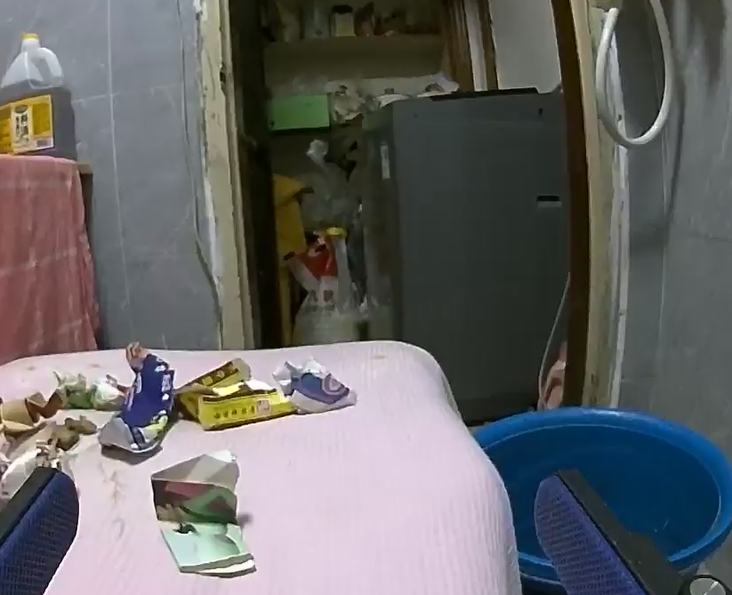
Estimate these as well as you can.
**Using depth, how far is the blue packet @ (140, 406) from the blue basin @ (615, 485)?
A. 0.276 metres B. 0.160 metres C. 0.093 metres D. 0.475 metres**
D

**Using depth, how far is the spot at pixel (146, 244) from the spot at pixel (340, 37)?
A. 1.537 metres B. 0.948 metres**
A

**Using depth, how far is the spot at pixel (493, 126) from the spot at pixel (333, 250)?
A. 1.397 metres B. 0.230 metres C. 0.420 metres D. 0.766 metres**
D

**Using depth, how far is the spot at pixel (591, 356) from the spot at pixel (80, 90)?
A. 1.097 metres B. 0.703 metres**
A

**Which is the far one, the spot at pixel (493, 126) or the blue packet @ (140, 406)?
A. the spot at pixel (493, 126) B. the blue packet @ (140, 406)**
A

**How far away from the viewer does the spot at pixel (591, 356) sit?
A. 7.030 metres B. 1.045 metres C. 3.723 metres D. 1.972 metres**
B

**The blue basin @ (615, 485) vs the spot at pixel (333, 250), which is nearer the lens?
A. the blue basin @ (615, 485) B. the spot at pixel (333, 250)**
A

**Which of the spot at pixel (434, 59) and the spot at pixel (80, 90) is the camera farther from?
A. the spot at pixel (80, 90) B. the spot at pixel (434, 59)**
B

